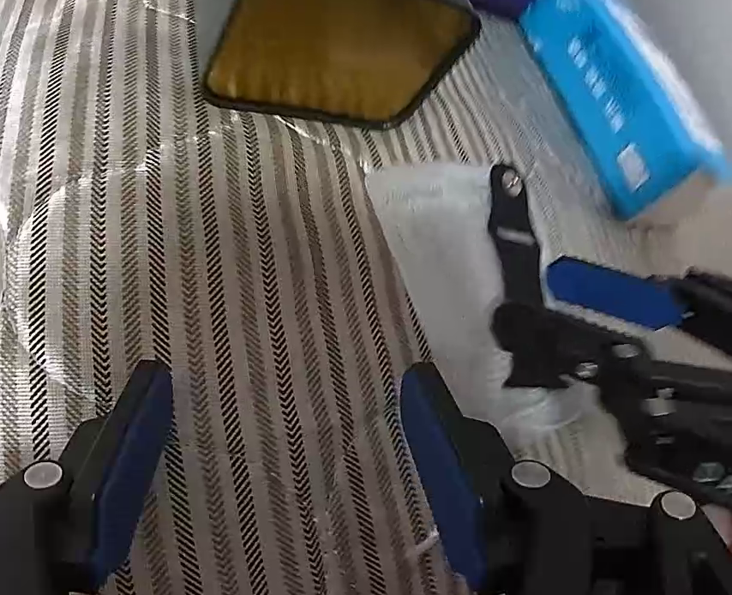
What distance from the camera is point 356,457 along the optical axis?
0.461 feet

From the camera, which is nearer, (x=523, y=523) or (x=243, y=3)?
(x=523, y=523)

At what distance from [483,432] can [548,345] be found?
0.080 meters

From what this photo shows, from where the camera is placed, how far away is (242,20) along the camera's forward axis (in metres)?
0.128

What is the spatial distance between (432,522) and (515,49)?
0.272m

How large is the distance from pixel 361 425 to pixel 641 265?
0.202 m

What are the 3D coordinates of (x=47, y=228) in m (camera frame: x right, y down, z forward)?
(-0.082, -0.016, 0.117)

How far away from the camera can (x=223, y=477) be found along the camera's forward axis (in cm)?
12.0

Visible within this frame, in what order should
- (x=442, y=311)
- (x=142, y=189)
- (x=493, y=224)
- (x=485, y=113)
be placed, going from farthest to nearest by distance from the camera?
1. (x=485, y=113)
2. (x=493, y=224)
3. (x=442, y=311)
4. (x=142, y=189)

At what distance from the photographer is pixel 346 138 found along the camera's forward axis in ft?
0.600

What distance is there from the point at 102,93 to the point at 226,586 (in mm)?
144

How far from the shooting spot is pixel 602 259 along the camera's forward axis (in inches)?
9.55

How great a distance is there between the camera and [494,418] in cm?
17.0

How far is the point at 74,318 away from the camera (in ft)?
0.375

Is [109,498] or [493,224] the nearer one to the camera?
[109,498]

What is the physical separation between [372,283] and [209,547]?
0.091 meters

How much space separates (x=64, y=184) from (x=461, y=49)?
5.16 inches

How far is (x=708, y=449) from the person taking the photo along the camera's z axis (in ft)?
0.349

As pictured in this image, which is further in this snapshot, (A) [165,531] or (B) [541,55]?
(B) [541,55]

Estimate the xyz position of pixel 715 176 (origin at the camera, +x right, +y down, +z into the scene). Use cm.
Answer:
(19.1, -5.7, 23.3)

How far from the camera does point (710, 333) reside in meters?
0.172

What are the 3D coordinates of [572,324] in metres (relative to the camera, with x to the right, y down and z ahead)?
(0.066, 0.010, 0.158)

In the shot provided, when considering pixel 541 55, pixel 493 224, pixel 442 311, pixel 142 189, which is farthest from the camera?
pixel 541 55
